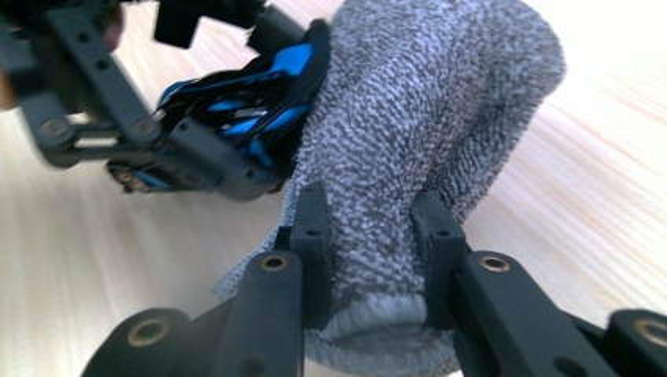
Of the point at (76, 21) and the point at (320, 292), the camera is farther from the point at (76, 21).
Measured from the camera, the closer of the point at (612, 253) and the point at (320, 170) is the point at (320, 170).
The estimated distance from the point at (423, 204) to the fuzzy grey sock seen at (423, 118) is 0.023 meters.
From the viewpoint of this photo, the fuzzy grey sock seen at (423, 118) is 0.092 meters away.
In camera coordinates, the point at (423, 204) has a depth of 0.090 meters.
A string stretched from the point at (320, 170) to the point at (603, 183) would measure 0.178 meters.
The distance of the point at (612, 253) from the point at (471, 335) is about 0.148 meters.
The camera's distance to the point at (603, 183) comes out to 0.187 meters.
